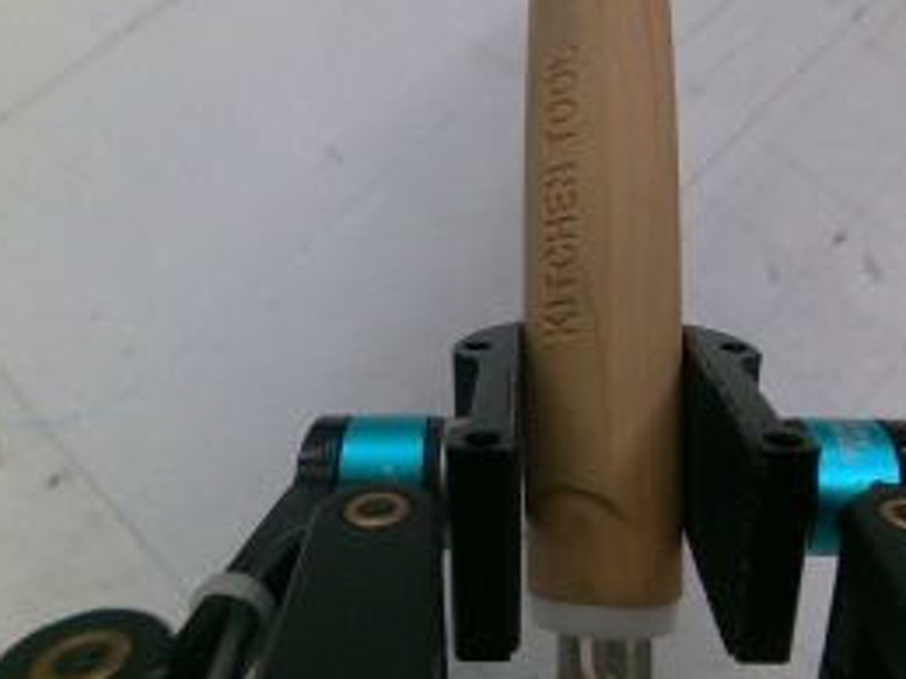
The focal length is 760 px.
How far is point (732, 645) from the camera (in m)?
0.083
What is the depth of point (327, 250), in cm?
15.7
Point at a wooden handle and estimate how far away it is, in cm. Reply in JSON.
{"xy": [603, 327], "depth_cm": 9.6}
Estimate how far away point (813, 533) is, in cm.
7.9
